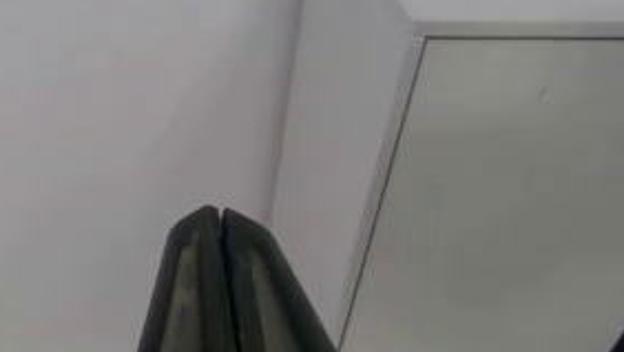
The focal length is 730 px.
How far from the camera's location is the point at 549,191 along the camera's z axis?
1.888 feet

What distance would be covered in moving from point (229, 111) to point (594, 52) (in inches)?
14.98

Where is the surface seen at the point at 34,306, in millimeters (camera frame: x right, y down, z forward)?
(-362, 168, 884)

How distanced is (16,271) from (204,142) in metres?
0.29

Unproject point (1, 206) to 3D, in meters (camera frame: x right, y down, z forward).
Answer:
(-0.356, 0.032, 0.781)

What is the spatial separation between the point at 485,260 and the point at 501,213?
0.05 m

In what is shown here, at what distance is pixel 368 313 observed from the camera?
0.62 m

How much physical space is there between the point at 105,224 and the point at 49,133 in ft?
0.46

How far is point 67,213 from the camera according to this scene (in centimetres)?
80.9

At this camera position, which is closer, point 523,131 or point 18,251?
point 523,131

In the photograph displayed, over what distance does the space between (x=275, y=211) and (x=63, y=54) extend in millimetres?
293

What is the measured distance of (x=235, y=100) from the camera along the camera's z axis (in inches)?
30.61

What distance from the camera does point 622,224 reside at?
0.61m

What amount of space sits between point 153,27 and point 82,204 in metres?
0.23

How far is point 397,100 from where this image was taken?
1.625 ft

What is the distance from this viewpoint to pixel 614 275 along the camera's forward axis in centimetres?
65.0

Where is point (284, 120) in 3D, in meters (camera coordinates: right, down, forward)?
(-0.034, -0.059, 0.804)

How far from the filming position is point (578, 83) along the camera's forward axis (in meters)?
0.52

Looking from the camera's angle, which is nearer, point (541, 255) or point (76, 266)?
point (541, 255)

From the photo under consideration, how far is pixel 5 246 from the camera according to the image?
81.7 cm
